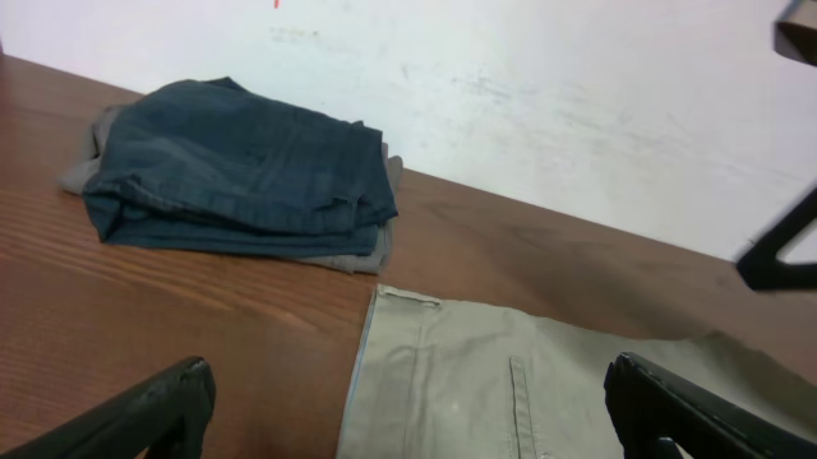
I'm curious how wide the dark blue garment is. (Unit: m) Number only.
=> 0.257
